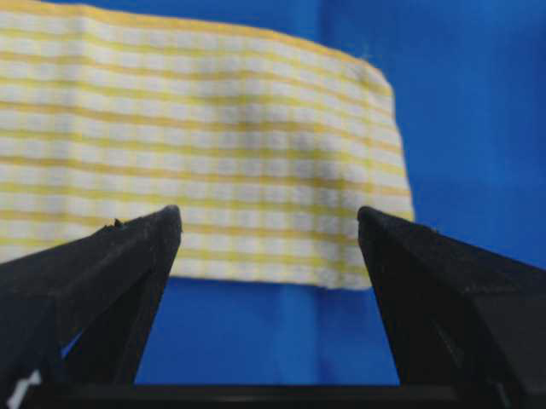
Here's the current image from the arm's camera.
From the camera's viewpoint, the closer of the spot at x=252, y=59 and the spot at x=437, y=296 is the spot at x=437, y=296.
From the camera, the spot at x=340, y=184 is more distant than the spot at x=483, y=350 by 17.9 centimeters.
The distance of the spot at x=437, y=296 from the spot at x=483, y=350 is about 1.8 centimeters.
